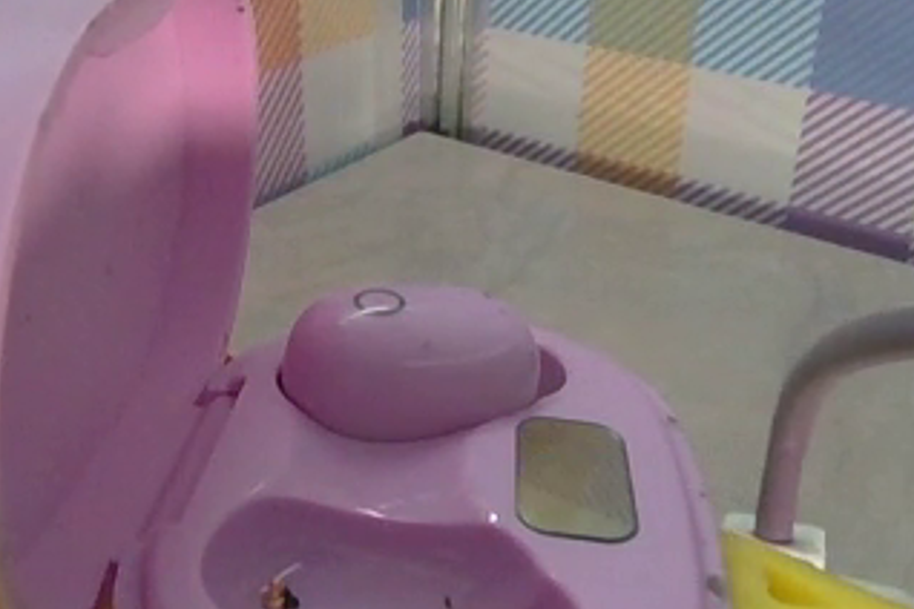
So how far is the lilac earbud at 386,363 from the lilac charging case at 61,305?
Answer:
Estimated: 25 millimeters.
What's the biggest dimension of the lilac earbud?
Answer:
Roughly 20 millimeters at its longest.
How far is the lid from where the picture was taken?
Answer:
The lid sits about 75 millimeters away.
